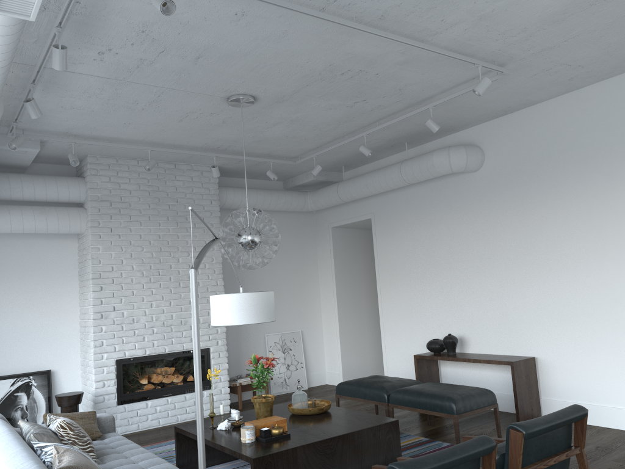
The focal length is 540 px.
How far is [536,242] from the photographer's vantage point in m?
5.65

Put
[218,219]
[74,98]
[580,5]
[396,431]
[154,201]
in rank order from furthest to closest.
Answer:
[218,219]
[154,201]
[74,98]
[396,431]
[580,5]

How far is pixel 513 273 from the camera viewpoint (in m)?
5.87

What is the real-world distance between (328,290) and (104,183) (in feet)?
12.4

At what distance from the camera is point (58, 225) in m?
6.14

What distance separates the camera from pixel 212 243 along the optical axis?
2.22 metres

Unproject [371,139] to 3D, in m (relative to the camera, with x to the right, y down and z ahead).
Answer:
(0.71, -1.15, 6.53)

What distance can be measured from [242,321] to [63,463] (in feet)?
4.05

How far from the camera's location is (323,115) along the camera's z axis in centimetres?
551

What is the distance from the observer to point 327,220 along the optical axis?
337 inches

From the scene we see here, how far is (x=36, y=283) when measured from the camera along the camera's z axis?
250 inches

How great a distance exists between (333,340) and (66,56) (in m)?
6.09

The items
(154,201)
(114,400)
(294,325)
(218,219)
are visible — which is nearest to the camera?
(114,400)

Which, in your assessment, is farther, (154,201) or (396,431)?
(154,201)

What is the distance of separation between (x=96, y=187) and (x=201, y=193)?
1314 millimetres

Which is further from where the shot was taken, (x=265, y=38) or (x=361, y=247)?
(x=361, y=247)

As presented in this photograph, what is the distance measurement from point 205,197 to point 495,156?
142 inches

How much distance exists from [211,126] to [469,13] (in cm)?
291

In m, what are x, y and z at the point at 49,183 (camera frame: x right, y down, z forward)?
(-2.98, -0.58, 6.12)

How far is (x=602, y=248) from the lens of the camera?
5.09 meters

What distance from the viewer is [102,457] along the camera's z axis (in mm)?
3789

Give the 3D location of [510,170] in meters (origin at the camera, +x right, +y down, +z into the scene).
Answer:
(2.16, -0.70, 5.89)

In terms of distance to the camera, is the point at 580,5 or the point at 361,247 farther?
the point at 361,247
